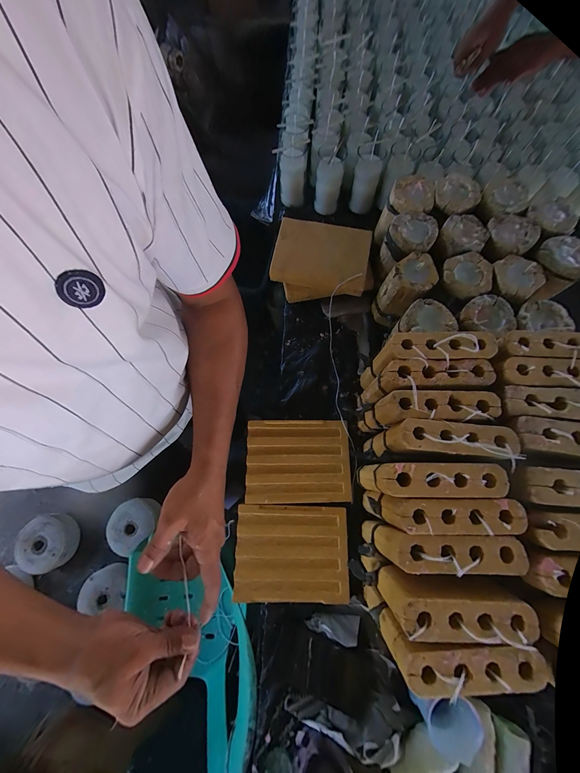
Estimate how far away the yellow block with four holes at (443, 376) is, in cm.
43.9
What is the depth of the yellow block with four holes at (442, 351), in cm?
47.6
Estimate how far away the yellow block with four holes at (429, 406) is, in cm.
43.5
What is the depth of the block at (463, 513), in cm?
39.9
